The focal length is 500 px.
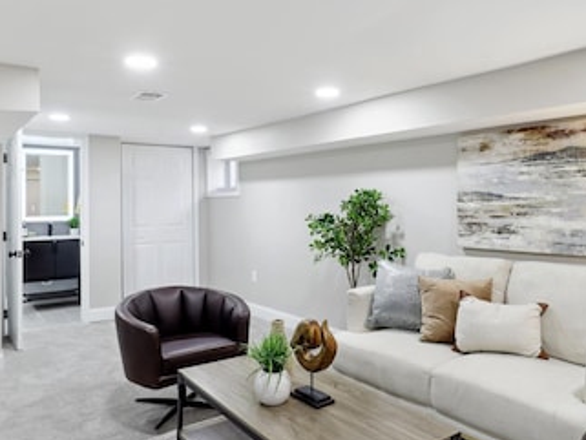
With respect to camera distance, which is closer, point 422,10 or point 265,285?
point 422,10

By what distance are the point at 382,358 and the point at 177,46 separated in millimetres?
2154

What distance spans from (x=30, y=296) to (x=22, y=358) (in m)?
2.80

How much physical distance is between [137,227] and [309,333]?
15.1 ft

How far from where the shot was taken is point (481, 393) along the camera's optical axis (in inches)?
99.7

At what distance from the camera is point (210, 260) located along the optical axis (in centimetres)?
707

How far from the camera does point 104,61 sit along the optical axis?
9.62ft

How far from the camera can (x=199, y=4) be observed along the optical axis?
2.10 m

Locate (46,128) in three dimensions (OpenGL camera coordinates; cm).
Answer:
(-270, 102, -558)

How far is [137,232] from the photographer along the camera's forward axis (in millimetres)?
6526

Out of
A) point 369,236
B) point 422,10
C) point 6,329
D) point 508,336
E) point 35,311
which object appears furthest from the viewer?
point 35,311

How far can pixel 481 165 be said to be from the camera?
3.63 m

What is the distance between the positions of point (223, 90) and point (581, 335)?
2.80m

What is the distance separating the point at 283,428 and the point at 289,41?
185cm

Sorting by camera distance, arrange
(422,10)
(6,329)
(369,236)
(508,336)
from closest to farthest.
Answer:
(422,10), (508,336), (369,236), (6,329)

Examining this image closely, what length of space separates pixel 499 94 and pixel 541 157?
0.54m

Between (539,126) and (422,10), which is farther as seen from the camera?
(539,126)

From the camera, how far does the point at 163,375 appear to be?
3.14 m

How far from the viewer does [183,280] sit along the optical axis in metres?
6.94

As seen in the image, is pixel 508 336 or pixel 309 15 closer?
pixel 309 15

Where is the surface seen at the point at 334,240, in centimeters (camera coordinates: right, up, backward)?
(37, -16, -441)

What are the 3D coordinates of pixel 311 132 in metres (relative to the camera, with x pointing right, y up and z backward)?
(0.18, 0.82, -4.64)

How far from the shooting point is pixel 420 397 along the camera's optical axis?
2853 mm
